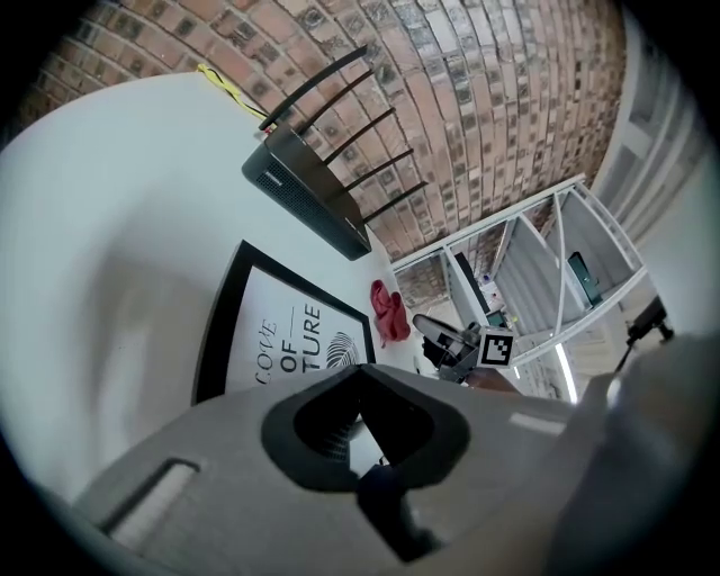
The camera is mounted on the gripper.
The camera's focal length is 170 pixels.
Point (375,375) sits nine centimetres from the camera.
Point (466,210) sits sixty-six centimetres from the camera.
Point (231,365) sits eight centimetres from the camera.
Point (290,217) sits twenty-one centimetres from the camera.
Point (455,338) sits twenty-seven centimetres from the camera.
